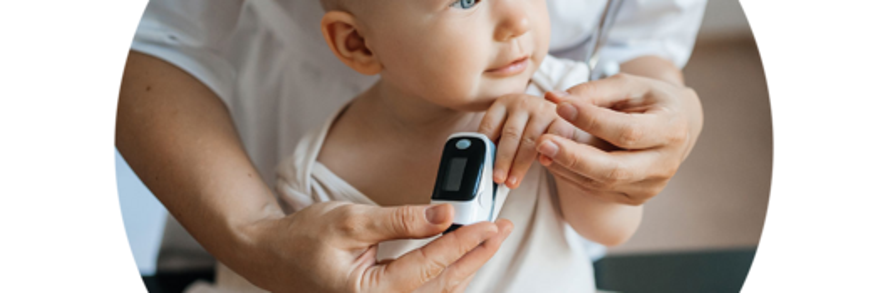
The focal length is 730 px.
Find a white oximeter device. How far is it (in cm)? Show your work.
Pixel: (468, 179)
Edges: (464, 133), (473, 223)
Size in the image = sqrt((473 - 464)**2 + (223 - 133)**2) = 90 px
Physical size ~ 5.3 cm
Distance from the camera = focal length * physical size / size in the image = 730 * 5.3 / 90 = 43.0 cm
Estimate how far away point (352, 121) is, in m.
0.60
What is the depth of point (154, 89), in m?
0.59
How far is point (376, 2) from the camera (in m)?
0.47
